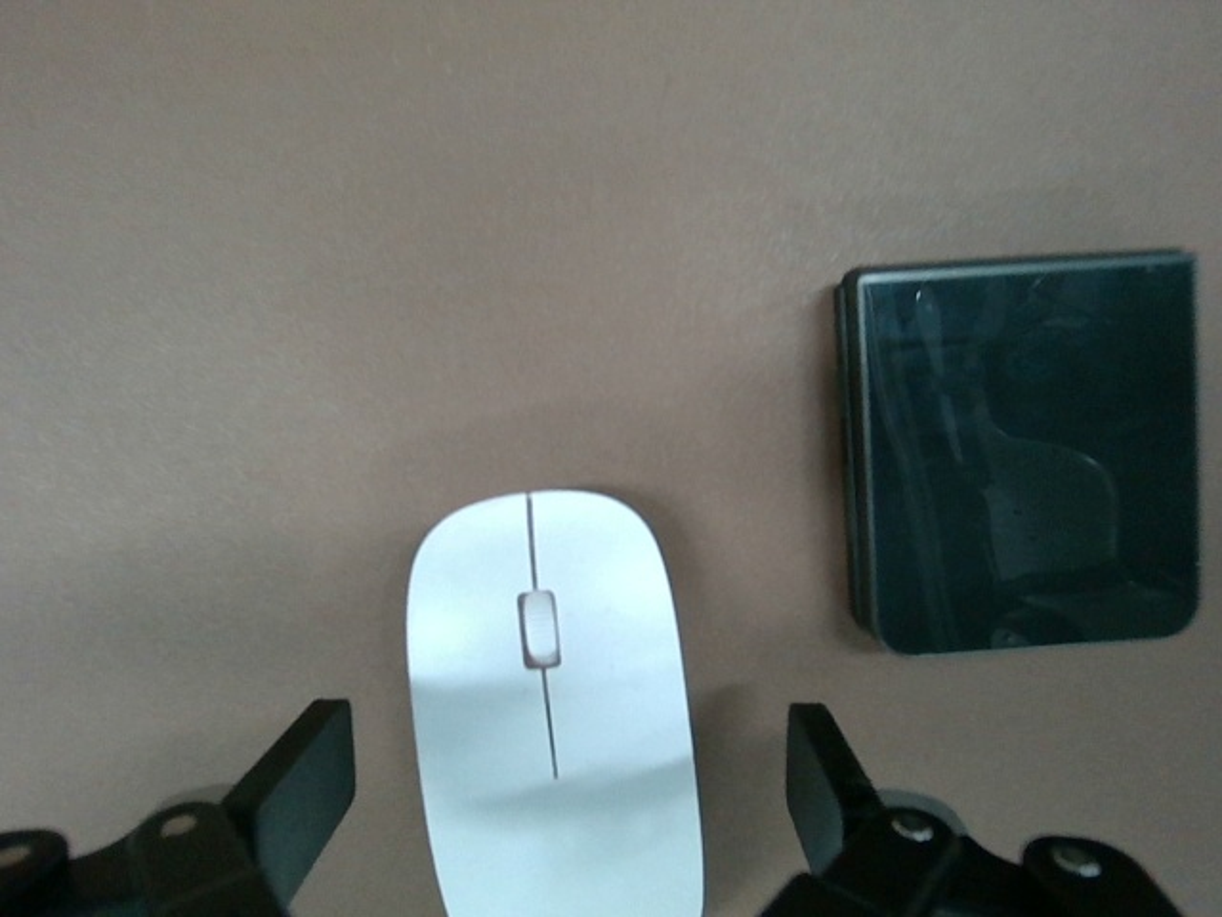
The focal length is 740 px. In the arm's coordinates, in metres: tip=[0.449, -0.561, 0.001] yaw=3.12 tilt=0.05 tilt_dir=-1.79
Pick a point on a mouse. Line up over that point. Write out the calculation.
Mouse: at (550, 709)
Spot straight below the gripper: (570, 746)
Error right in the picture ~ -0.003 m
Error up in the picture ~ 0.014 m
Picture right, in the arm's axes = (cos(yaw), sin(yaw)) = (cos(3.12), sin(3.12)) = (-1.000, 0.022)
Picture up, in the arm's axes = (-sin(yaw), cos(yaw)) = (-0.022, -1.000)
Move = error right * picture right + error up * picture up = -0.003 * (-1.000, 0.022) + 0.014 * (-0.022, -1.000) = (0.003, -0.014) m
Goal = tip + move = (0.449, -0.561) + (0.003, -0.014) = (0.452, -0.575) m
Distance to move = sqrt(0.003**2 + (-0.014)**2) = 0.014 m
Lined up already (within 0.02 m)? 0.014 < 0.02, so yes
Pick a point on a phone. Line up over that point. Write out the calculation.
Phone: at (1022, 449)
Spot straight below the gripper: (570, 746)
Error right in the picture ~ 0.098 m
Error up in the picture ~ 0.063 m
Picture right, in the arm's axes = (cos(yaw), sin(yaw)) = (cos(3.12), sin(3.12)) = (-1.000, 0.022)
Picture up, in the arm's axes = (-sin(yaw), cos(yaw)) = (-0.022, -1.000)
Move = error right * picture right + error up * picture up = 0.098 * (-1.000, 0.022) + 0.063 * (-0.022, -1.000) = (-0.099, -0.061) m
Goal = tip + move = (0.449, -0.561) + (-0.099, -0.061) = (0.350, -0.622) m
Distance to move = sqrt((-0.099)**2 + (-0.061)**2) = 0.116 m
Lined up already (within 0.02 m)? 0.116 >= 0.02, so no
